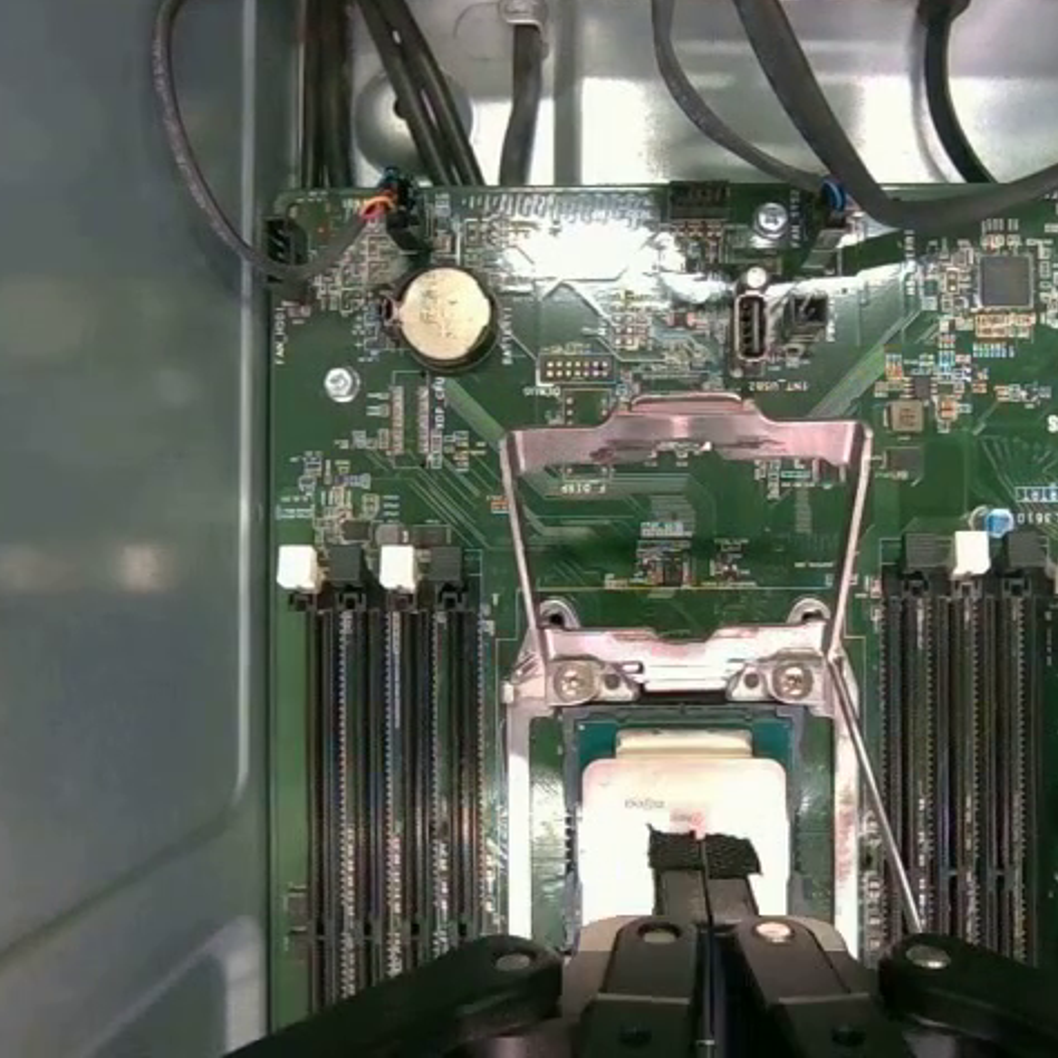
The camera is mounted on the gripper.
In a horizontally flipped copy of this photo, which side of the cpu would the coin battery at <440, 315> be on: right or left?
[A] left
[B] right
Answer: B
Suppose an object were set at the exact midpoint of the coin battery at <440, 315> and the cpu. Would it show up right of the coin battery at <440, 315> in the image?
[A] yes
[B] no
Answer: A
